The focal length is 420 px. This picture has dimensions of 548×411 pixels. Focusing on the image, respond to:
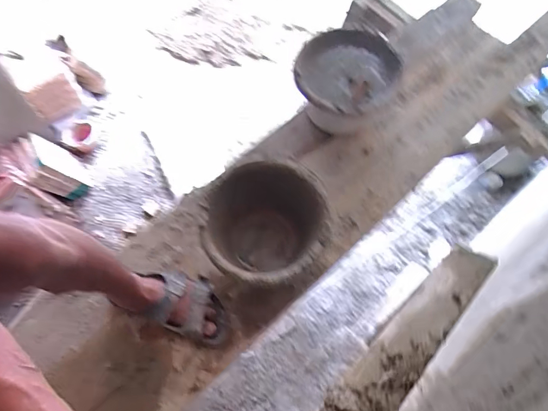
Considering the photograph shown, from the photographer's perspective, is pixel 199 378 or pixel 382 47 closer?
pixel 199 378

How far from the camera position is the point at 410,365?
0.413 meters

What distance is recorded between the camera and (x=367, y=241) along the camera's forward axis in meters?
2.912

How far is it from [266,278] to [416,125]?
0.616 m

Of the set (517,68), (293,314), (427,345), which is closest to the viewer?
(427,345)

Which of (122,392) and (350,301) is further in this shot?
(350,301)

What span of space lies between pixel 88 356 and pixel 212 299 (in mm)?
273

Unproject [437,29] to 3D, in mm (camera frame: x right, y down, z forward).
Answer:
(457, -491, 1199)

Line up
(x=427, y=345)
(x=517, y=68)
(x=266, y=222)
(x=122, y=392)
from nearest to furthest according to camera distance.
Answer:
1. (x=427, y=345)
2. (x=122, y=392)
3. (x=266, y=222)
4. (x=517, y=68)

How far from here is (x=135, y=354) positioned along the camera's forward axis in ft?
2.739

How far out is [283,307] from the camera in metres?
0.873

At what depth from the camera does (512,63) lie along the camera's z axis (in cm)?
116.8

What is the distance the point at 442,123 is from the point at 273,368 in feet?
6.842

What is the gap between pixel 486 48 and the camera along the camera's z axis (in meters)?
1.210

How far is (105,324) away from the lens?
0.865 meters

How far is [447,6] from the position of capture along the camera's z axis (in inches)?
48.28

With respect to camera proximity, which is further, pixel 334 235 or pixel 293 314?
pixel 293 314

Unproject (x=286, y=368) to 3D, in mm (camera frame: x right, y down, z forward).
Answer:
(81, 1064, 2675)

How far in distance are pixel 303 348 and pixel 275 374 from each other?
0.812 feet

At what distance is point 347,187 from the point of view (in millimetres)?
1018

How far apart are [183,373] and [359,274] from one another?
2216 mm

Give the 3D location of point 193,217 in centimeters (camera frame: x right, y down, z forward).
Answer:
(-18.7, 2.8, 96.9)

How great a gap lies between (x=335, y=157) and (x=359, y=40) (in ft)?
0.918
